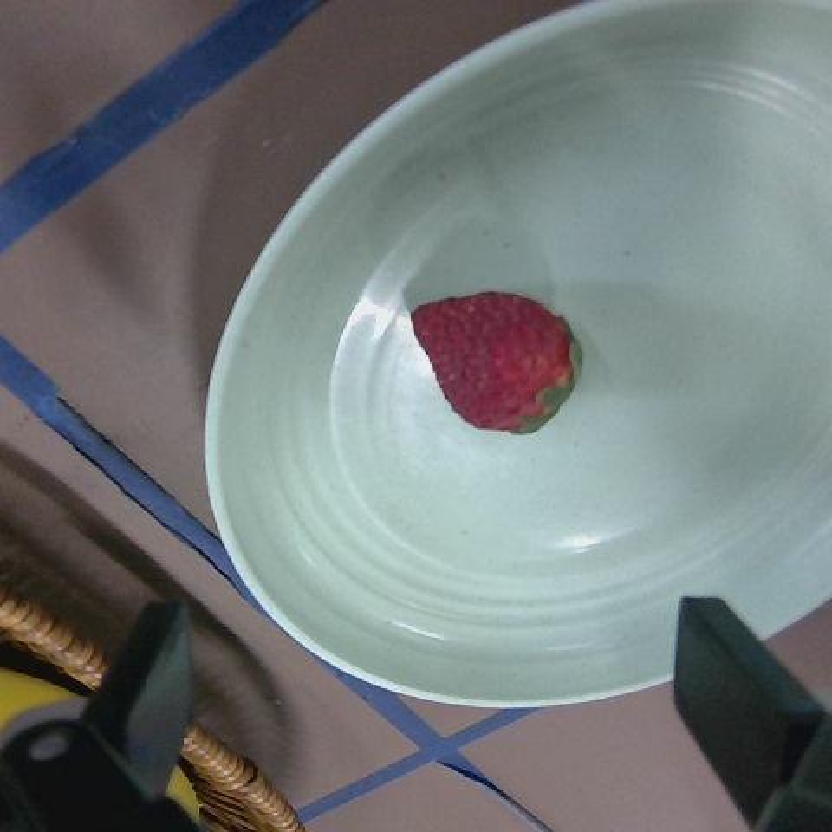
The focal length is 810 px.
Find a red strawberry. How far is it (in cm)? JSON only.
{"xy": [505, 356], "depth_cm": 18.7}
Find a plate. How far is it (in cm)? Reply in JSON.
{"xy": [685, 174], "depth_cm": 17.3}
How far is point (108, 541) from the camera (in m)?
0.219
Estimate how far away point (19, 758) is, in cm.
9.4
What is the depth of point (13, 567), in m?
0.219
